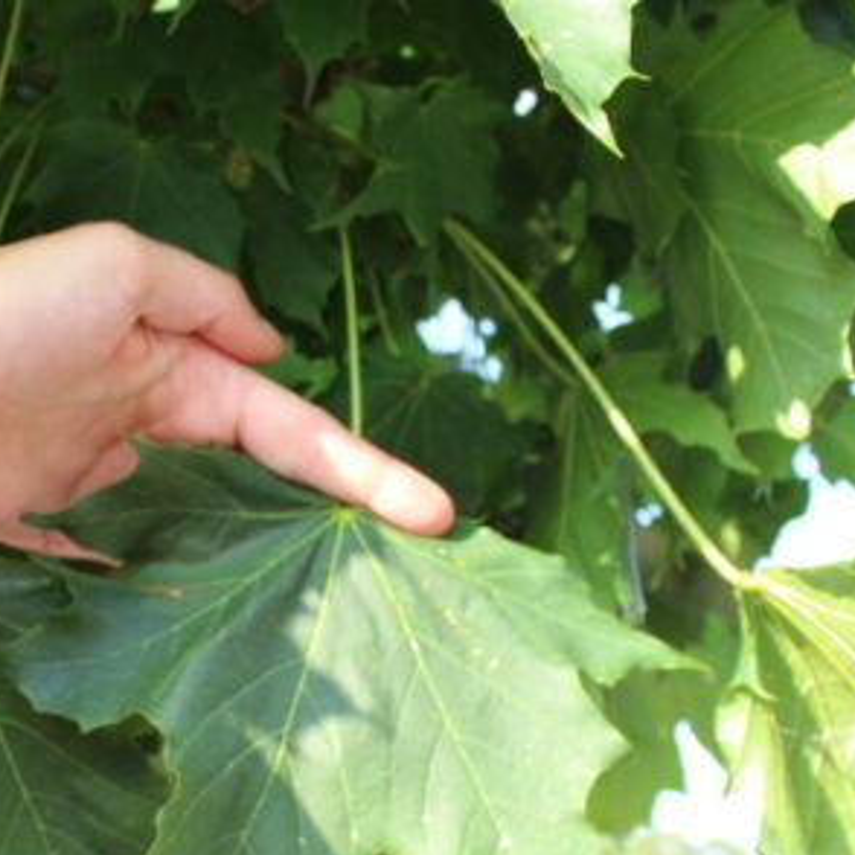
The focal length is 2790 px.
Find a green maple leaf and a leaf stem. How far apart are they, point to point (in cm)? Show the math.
Green maple leaf: at (332, 722), depth ≈ 71.6 cm
Leaf stem: at (603, 402), depth ≈ 79.1 cm
Offset across the image ≈ 11.7 cm
Depth offset = 79.1 - 71.6 = 7.5 cm
Total distance = sqrt(offset across the image^2 + depth offset^2) = sqrt(11.7^2 + 7.5^2) = 13.9 cm
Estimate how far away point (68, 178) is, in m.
0.797
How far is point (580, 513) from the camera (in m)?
0.871
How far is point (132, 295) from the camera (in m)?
0.744
